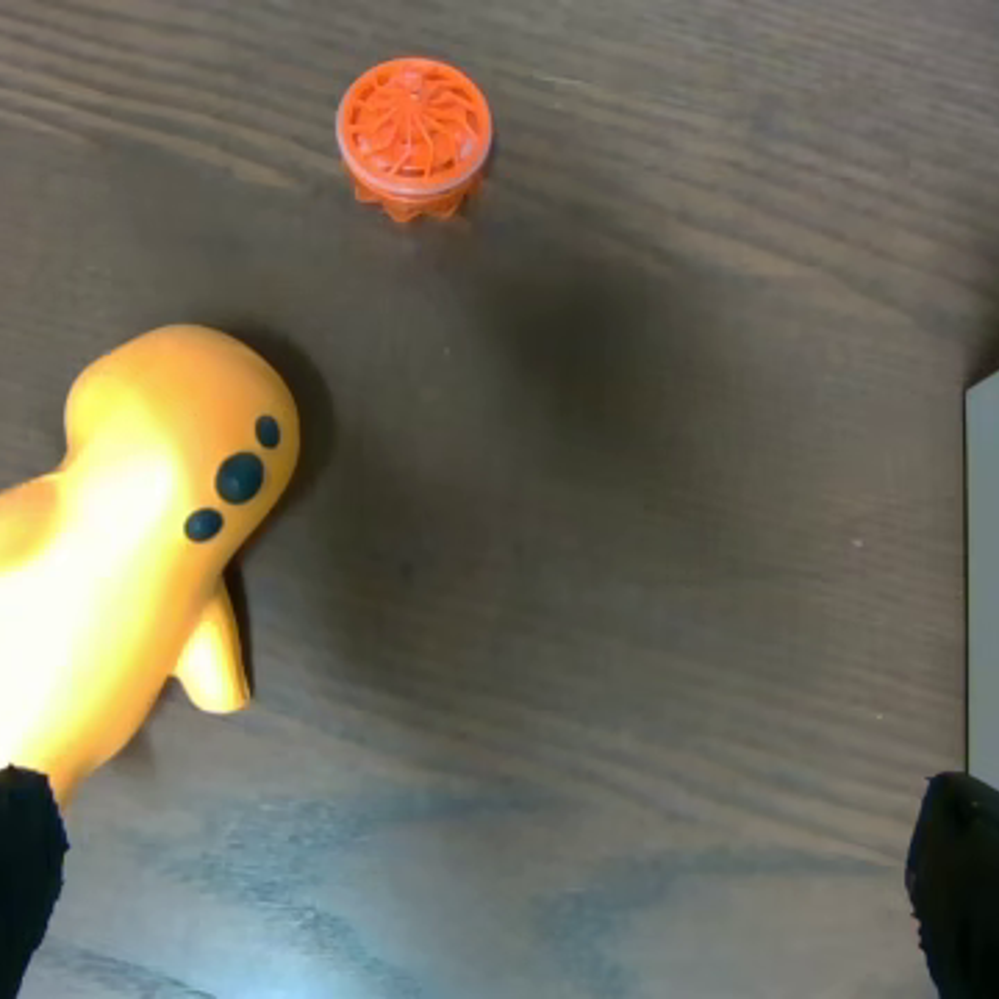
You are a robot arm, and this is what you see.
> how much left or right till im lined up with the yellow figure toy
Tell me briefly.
My estimate is 3.8 in to the left.
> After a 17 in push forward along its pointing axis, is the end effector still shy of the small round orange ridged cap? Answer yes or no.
No.
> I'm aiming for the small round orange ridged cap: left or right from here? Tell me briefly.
Left, that's it.
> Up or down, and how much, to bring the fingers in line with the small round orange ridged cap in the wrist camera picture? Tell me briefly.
You need 2.2 in up.
